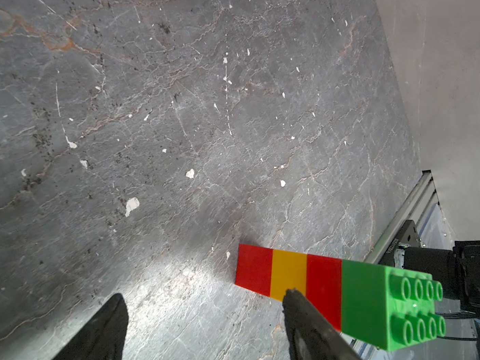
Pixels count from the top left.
- Gripper-to-green brick at <391, 318> alignment offset, please. Answer in inches. A rough figure will do. Don't use digits.
- three inches to the right, zero inches down
